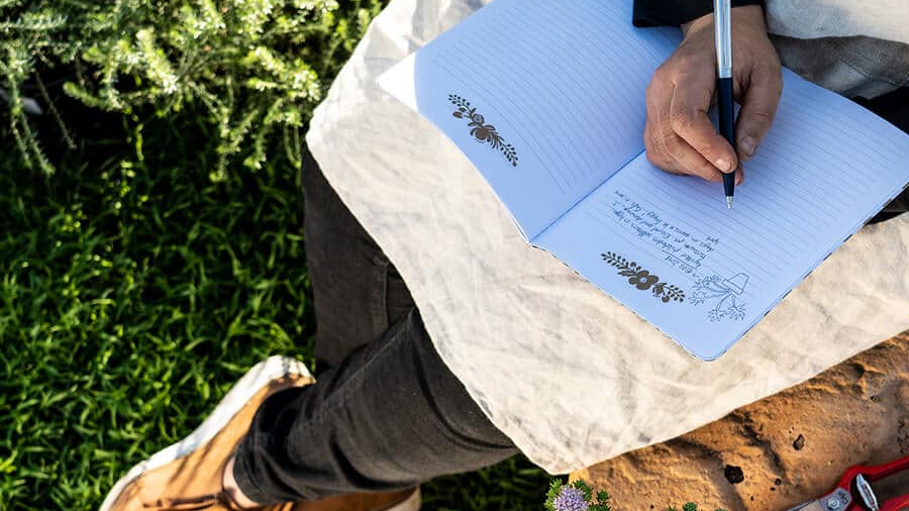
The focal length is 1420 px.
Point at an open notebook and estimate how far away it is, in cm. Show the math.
Pixel: (601, 173)
Endpoints: (431, 43), (831, 249)
Size in pixels = sqrt((831 - 431)^2 + (249 - 43)^2) = 450 px
Actual size ≈ 27.9 cm
Distance = focal length * actual size / size in pixels = 1420 * 27.9 / 450 = 88.0 cm
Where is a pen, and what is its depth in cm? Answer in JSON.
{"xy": [724, 78], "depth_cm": 86.3}
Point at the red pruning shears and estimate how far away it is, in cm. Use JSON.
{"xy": [864, 493], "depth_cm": 108.1}
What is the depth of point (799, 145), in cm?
89.1
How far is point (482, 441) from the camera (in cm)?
105.9
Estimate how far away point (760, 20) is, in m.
0.908
